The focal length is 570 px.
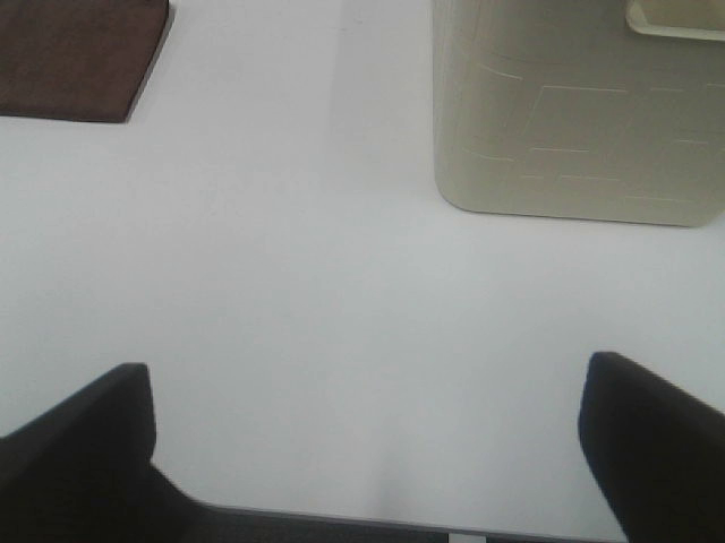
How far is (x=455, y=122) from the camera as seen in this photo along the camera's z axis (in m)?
0.36

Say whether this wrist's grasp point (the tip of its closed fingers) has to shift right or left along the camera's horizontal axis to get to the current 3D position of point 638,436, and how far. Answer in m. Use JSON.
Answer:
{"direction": "right", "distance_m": 0.048}

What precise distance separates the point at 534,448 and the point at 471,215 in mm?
170

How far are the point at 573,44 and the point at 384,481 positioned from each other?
0.817 feet

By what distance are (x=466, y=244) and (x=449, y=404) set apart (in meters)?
0.12

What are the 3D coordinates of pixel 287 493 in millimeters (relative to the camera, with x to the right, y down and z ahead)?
(-41, 132, 312)

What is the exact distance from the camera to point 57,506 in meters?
0.09

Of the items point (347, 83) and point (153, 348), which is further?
point (347, 83)

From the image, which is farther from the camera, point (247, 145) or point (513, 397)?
point (247, 145)

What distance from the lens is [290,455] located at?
0.32 meters

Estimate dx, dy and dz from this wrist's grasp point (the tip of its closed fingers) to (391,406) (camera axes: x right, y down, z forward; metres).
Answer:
(0.017, 0.061, 0.219)

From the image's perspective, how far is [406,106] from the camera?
0.49 metres

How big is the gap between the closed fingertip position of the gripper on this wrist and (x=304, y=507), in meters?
0.22

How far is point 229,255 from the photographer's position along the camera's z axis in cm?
39.8

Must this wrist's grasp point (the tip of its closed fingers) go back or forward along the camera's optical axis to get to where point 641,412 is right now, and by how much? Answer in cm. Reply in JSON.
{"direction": "back", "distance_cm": 2.2}

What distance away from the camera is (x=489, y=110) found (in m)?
0.33

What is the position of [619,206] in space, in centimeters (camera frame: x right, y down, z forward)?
(17.8, -3.2, 39.7)

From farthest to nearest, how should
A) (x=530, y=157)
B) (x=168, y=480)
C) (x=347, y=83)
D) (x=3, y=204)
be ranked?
1. (x=347, y=83)
2. (x=3, y=204)
3. (x=530, y=157)
4. (x=168, y=480)

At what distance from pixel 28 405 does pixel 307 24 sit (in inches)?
15.89

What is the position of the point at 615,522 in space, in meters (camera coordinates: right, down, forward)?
(0.135, 0.145, 0.307)

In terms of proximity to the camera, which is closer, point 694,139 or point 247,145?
point 694,139

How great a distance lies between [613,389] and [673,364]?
0.29 metres

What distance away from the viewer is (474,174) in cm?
38.0

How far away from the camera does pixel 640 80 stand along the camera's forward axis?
11.68 inches

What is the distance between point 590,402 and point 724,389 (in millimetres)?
295

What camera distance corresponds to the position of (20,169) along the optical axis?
0.44 m

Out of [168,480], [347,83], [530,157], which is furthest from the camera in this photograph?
[347,83]
